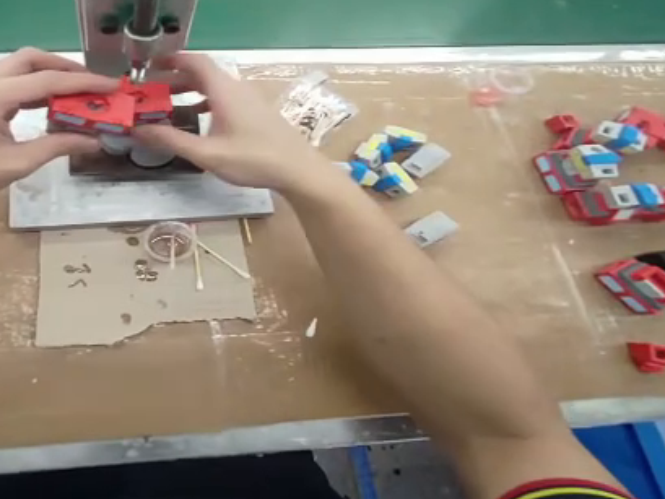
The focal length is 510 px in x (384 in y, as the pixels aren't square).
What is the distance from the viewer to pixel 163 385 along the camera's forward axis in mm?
355

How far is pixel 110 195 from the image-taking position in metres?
0.35

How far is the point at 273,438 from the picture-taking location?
1.240 ft

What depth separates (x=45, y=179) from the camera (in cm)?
33.5

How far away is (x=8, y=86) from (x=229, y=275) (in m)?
0.23

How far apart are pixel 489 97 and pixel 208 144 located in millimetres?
335

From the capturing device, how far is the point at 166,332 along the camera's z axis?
14.12 inches

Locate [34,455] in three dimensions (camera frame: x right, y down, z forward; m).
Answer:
(-0.191, 0.180, 0.318)

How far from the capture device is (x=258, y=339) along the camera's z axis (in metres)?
0.39

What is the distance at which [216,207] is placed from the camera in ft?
1.27

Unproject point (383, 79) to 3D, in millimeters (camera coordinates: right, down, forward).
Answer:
(47, -211, 494)

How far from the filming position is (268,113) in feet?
0.98

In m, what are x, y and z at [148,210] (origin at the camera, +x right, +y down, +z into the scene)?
(-0.135, -0.037, 0.367)

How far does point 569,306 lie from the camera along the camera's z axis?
49.5 centimetres

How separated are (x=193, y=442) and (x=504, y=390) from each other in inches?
7.59
